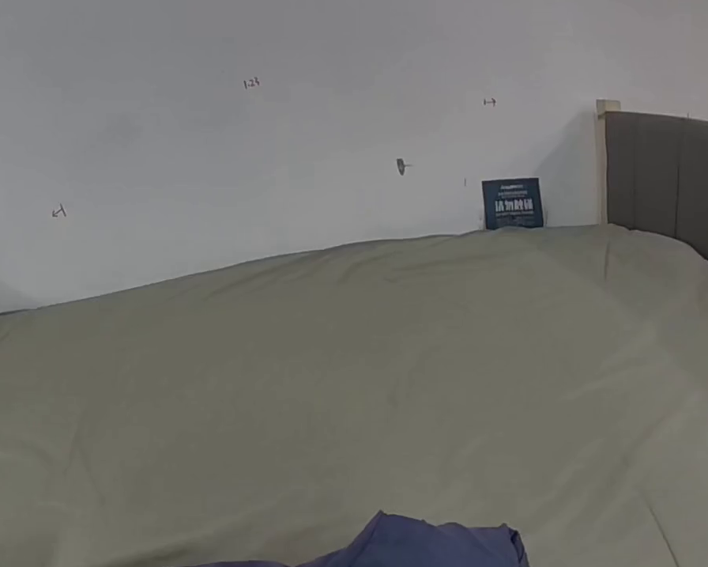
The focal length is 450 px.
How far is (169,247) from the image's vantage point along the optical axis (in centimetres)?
120.3

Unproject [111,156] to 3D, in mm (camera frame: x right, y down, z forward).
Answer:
(-640, -385, 1109)

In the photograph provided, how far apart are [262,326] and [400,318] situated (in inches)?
8.85

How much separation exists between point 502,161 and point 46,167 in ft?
4.214

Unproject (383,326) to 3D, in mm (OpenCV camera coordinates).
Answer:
(46, 63, 687)

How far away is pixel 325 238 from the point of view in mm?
1242

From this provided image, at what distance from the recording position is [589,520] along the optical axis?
318 mm

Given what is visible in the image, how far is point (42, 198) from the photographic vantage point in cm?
111.5

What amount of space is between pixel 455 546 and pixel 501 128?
117.1 cm

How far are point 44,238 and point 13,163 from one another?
0.857 feet

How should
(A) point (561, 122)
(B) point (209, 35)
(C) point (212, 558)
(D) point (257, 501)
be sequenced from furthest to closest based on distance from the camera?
(A) point (561, 122) → (B) point (209, 35) → (D) point (257, 501) → (C) point (212, 558)

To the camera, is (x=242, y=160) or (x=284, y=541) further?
(x=242, y=160)

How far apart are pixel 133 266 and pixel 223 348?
70.6cm

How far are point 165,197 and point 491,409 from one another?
3.366ft

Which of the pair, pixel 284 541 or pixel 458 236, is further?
pixel 458 236

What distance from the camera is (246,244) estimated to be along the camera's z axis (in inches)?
48.28

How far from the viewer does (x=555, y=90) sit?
3.832 ft

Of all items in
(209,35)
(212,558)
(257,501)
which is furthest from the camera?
(209,35)

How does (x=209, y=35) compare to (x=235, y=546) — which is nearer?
(x=235, y=546)

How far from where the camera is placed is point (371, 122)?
1.165 m

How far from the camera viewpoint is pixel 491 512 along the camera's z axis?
0.340m

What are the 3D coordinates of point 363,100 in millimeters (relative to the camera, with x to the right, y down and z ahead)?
(45, -481, 1145)

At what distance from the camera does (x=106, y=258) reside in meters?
1.193
